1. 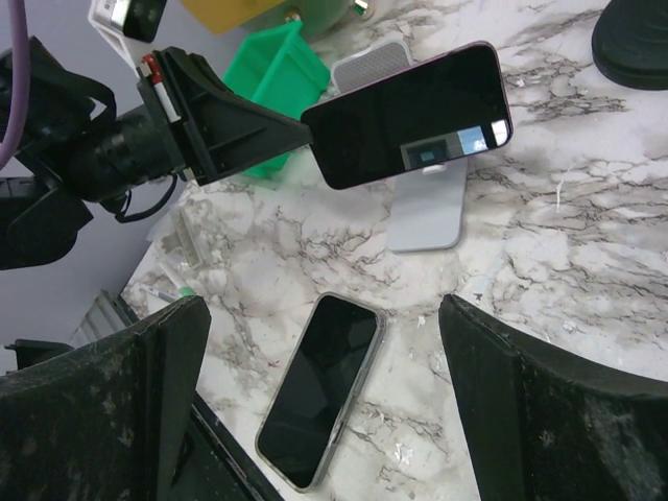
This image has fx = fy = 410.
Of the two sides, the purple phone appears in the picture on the right.
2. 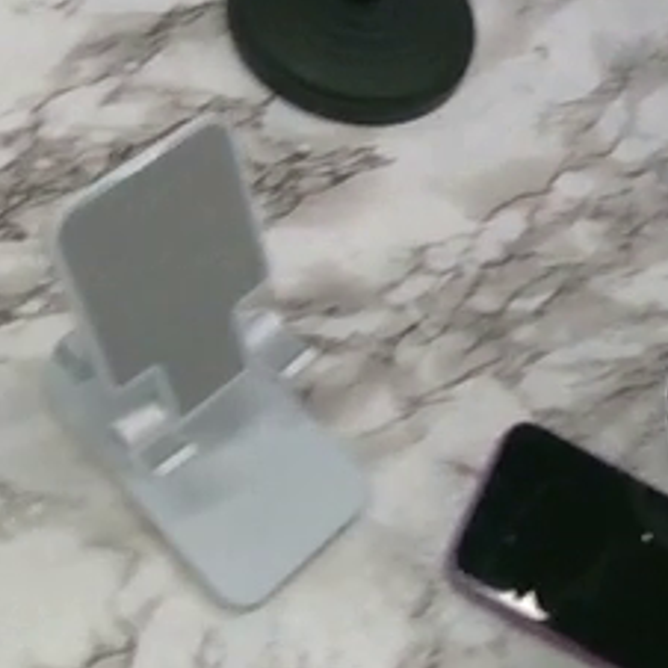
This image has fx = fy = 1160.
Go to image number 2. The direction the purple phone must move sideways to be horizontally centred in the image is left.
